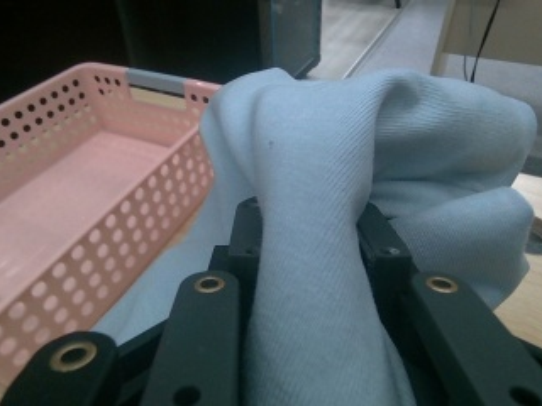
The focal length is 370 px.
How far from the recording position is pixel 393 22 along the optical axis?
7.927 ft

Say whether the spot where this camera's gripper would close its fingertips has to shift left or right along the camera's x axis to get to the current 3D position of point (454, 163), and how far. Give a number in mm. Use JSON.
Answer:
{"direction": "right", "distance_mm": 44}

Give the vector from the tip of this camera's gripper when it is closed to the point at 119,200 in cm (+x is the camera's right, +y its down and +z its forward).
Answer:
(-11.2, -0.8, 13.7)

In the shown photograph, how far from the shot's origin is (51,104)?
398mm

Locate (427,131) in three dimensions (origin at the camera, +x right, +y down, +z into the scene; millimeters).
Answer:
(41, -19, 96)

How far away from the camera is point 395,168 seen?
4.18 inches

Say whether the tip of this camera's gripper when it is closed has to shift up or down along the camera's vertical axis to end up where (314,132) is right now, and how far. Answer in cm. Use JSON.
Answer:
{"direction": "up", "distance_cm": 2.3}

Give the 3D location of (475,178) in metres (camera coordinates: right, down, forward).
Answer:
(0.065, -0.008, 0.116)

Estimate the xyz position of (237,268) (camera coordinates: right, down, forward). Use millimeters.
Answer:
(-7, 14, 78)

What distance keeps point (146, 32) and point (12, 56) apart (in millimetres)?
458

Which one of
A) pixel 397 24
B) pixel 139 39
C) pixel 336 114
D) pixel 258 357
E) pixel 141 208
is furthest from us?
pixel 397 24

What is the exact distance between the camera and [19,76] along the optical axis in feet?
3.140

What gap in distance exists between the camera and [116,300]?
28.7 centimetres

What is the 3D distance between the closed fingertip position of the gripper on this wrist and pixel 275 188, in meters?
0.033

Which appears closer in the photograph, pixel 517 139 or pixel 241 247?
pixel 241 247

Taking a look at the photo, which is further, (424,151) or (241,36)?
(241,36)

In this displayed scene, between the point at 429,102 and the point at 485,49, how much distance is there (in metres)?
1.400

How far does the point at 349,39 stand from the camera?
2258 millimetres

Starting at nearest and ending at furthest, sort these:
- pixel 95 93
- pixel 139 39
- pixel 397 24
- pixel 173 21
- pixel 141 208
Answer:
pixel 141 208 → pixel 95 93 → pixel 139 39 → pixel 173 21 → pixel 397 24

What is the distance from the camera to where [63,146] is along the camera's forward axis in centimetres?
42.5

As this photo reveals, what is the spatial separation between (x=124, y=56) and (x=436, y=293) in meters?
1.357

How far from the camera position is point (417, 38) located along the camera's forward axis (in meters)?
2.204

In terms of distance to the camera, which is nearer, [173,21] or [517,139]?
[517,139]

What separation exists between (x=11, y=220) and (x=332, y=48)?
213.7cm

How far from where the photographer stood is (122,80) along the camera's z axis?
16.10 inches

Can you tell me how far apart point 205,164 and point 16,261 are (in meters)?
0.186

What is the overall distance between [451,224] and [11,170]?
423 mm
